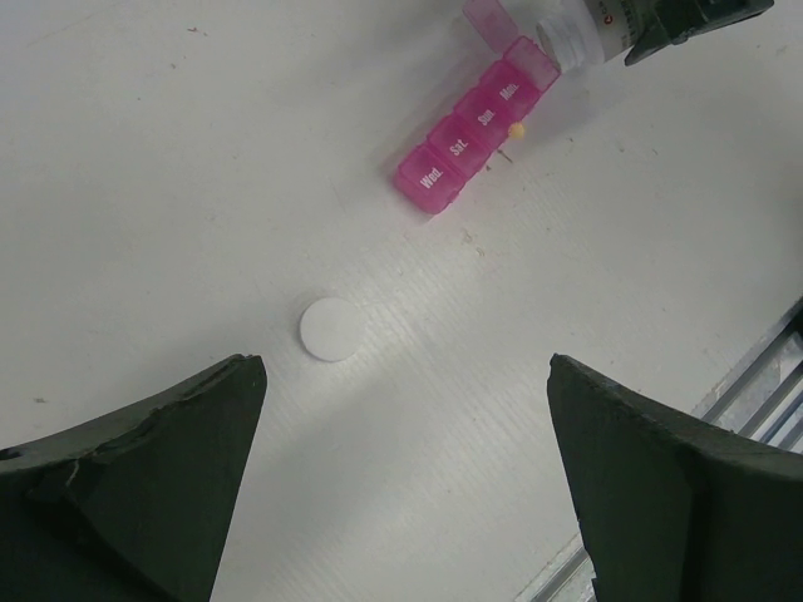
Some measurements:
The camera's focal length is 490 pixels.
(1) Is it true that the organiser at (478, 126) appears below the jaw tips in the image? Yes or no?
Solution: No.
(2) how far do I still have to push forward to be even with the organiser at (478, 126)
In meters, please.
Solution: The gripper's remaining advance to be level with the organiser at (478, 126) is 0.212 meters.
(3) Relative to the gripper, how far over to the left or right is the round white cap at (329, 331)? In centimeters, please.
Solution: Measured sideways from the fingers, the position of the round white cap at (329, 331) is 4.6 centimeters left.
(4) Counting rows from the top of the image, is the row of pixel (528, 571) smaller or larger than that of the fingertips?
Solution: The row number is larger for pixel (528, 571).
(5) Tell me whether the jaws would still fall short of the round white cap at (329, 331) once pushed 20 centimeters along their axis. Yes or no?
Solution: no
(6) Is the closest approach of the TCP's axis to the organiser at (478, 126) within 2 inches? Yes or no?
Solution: no
